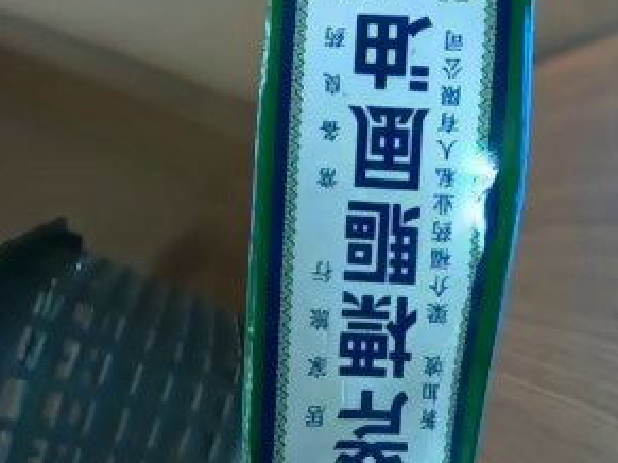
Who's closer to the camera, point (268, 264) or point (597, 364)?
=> point (268, 264)
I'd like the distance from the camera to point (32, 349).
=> 47.9 centimetres
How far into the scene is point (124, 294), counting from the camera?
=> 54.1 centimetres
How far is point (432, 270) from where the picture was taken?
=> 7.1 centimetres
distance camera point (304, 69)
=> 7.3 centimetres
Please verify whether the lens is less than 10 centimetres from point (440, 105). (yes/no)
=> yes
